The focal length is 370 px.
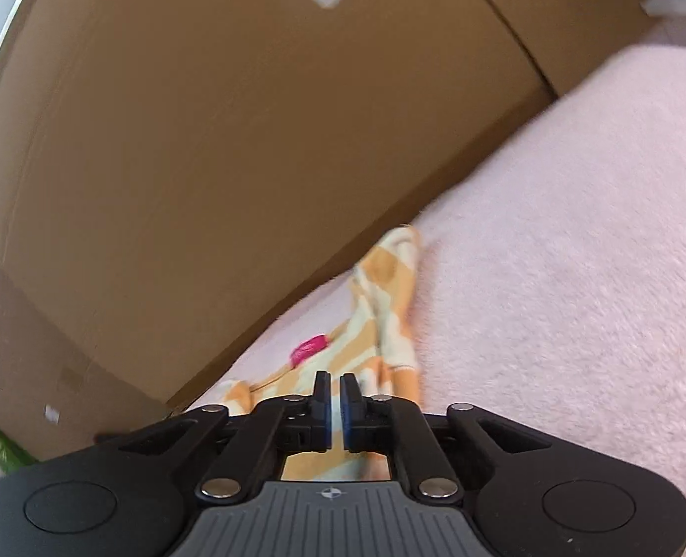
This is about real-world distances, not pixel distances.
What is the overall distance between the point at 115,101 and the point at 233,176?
16.0cm

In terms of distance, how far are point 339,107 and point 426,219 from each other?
0.452 ft

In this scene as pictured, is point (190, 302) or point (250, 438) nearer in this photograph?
point (250, 438)

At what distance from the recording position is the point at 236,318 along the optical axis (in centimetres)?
46.2

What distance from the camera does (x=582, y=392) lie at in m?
0.129

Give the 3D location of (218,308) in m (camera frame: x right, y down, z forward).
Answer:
(-0.158, 0.038, 0.453)

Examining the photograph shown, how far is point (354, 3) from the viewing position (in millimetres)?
261

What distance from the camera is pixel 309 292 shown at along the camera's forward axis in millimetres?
439

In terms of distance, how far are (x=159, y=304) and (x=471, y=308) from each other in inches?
15.54

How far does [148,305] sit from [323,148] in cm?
31.1

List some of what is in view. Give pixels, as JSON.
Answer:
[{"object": "shirt", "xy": [383, 285]}]

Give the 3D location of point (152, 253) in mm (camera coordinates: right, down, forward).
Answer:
(-229, -32, 406)

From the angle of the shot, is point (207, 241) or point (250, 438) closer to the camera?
point (250, 438)

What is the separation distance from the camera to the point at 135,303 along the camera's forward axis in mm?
448

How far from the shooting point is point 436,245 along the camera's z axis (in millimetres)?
312

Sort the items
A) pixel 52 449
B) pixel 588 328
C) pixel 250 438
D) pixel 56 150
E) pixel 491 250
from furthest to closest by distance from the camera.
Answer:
pixel 52 449 > pixel 56 150 > pixel 491 250 > pixel 588 328 > pixel 250 438

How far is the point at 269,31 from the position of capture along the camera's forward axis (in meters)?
0.276

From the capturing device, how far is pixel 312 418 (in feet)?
0.336
